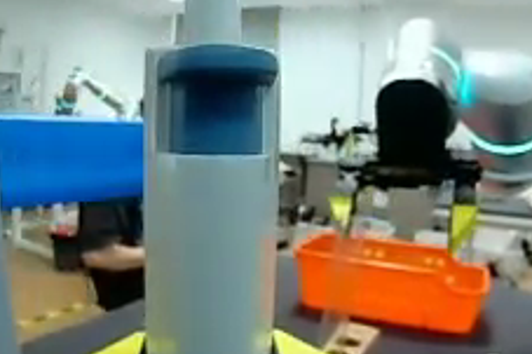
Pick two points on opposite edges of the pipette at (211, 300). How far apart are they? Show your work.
Physical size ~ 2.3 cm
Edge pixels: (146, 300), (273, 300)
Apparent size = 273 - 146 = 127 px
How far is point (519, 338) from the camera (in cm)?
55.9
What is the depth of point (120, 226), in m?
1.66
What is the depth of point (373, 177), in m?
0.45
